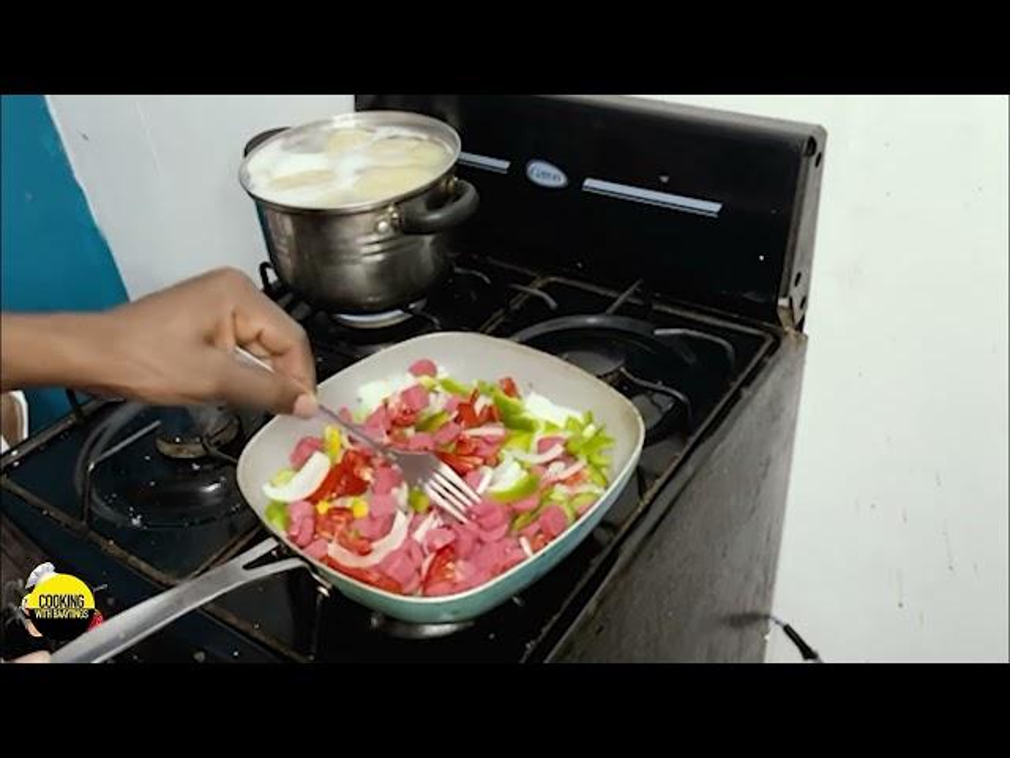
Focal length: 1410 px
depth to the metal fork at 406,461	103 centimetres
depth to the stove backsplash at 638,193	122 centimetres
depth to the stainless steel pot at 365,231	115 centimetres
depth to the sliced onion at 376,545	99 centimetres
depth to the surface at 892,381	118 centimetres
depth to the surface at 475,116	129 centimetres
